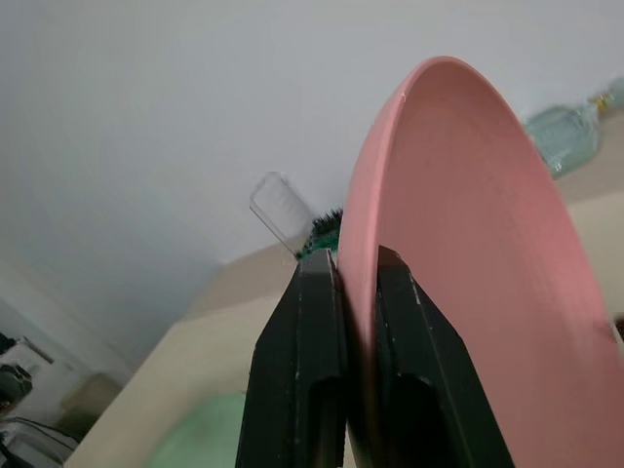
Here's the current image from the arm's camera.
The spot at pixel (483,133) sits 16.8 centimetres from the camera.
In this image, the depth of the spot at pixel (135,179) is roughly 92.7 centimetres.
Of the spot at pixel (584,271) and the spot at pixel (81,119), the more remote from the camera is the spot at pixel (81,119).
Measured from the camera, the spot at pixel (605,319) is 19.4 centimetres away.
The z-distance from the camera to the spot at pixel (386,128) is 8.6 centimetres.
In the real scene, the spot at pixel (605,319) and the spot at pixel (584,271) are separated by 2.5 centimetres, point to point.
